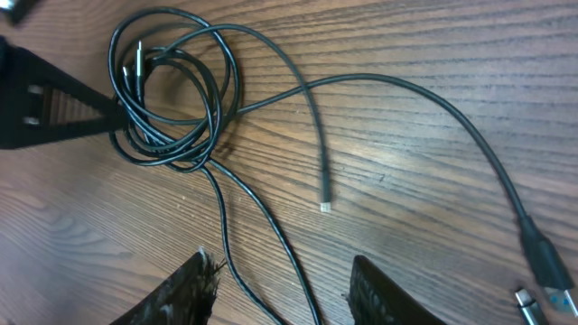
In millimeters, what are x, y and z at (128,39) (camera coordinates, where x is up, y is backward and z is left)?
(133, -317, 172)

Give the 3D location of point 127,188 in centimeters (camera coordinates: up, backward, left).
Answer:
(-2.9, -31.6, 17.2)

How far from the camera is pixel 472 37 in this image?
0.17 metres

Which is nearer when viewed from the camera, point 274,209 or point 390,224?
point 390,224

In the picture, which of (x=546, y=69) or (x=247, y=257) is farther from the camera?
(x=247, y=257)

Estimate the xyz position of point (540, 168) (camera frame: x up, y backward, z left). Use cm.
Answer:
(-0.4, -15.8, -13.8)

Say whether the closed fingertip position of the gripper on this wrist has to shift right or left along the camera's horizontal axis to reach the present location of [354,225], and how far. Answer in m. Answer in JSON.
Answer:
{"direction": "right", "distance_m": 0.048}

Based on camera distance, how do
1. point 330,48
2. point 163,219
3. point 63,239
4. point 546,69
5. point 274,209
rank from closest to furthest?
point 546,69 < point 330,48 < point 274,209 < point 163,219 < point 63,239

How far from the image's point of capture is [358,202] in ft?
0.67

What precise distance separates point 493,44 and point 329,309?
20.1 cm

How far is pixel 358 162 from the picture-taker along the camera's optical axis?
0.666ft

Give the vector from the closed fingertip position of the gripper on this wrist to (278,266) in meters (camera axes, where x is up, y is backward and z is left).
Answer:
(-0.049, -0.136, 0.006)

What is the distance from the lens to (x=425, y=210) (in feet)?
0.60

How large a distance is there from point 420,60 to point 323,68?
0.07 metres

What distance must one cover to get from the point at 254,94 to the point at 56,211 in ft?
1.09

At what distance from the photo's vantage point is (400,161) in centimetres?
19.1

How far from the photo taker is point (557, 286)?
0.15 meters

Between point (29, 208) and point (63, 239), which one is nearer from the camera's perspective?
point (63, 239)

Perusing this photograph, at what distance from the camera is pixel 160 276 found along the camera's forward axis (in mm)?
293

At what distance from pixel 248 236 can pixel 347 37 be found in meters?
0.17

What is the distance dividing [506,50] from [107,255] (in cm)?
40.8

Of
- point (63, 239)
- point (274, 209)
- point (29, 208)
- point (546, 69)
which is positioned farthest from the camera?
point (29, 208)

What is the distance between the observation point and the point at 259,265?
23.9 cm

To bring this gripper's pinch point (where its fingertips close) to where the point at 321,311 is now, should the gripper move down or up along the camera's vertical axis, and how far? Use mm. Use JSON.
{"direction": "down", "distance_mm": 76}

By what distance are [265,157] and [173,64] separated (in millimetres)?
119

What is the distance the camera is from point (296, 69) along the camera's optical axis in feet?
0.74

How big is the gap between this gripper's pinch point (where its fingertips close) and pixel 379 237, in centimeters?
12.0
